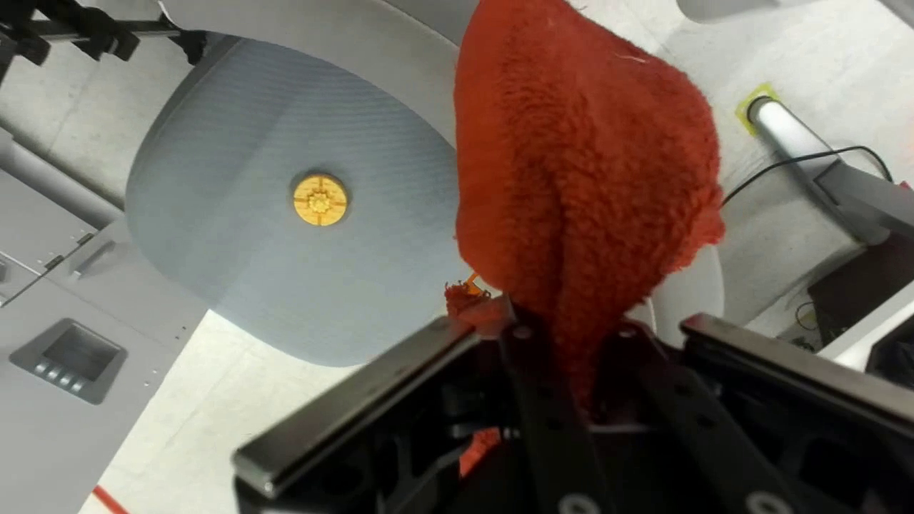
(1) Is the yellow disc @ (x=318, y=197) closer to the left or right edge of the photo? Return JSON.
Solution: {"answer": "left"}
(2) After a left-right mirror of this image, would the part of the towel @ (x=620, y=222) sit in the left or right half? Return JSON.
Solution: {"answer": "left"}
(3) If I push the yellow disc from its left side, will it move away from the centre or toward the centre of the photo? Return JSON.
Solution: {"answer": "toward the centre"}
